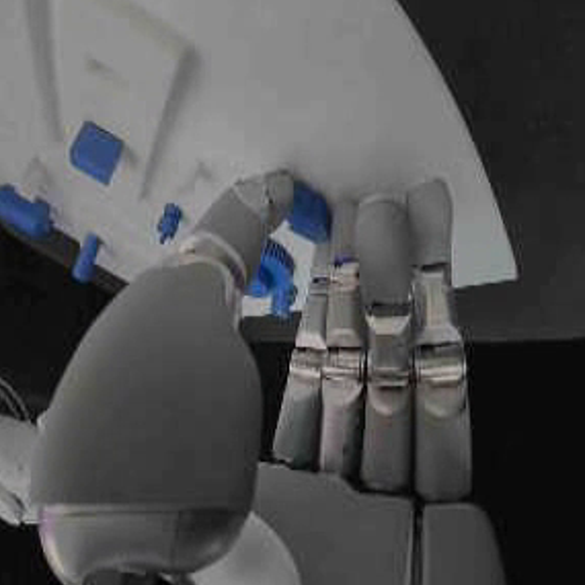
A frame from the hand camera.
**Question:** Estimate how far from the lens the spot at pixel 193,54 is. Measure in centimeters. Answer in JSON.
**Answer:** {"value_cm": 8.0}

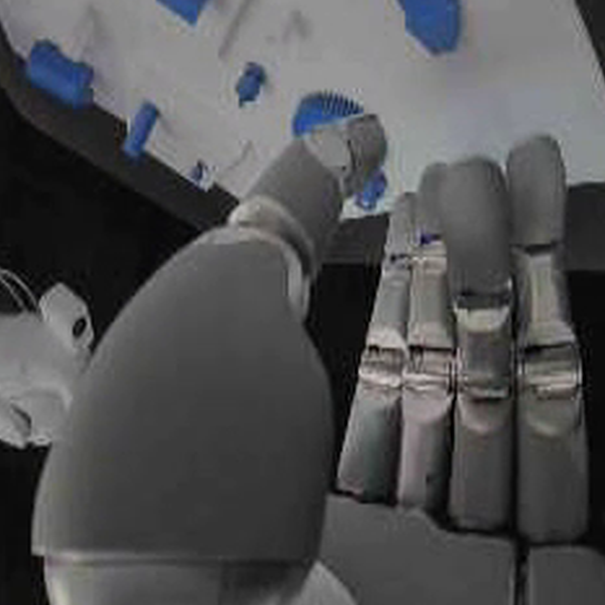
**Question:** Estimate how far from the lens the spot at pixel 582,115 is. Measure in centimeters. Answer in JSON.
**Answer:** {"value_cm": 11.1}

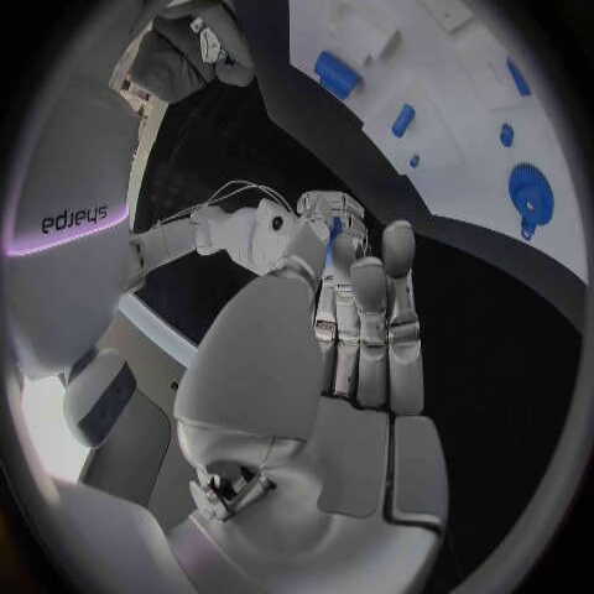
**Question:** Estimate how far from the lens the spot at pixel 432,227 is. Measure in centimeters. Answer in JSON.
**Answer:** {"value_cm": 36.5}

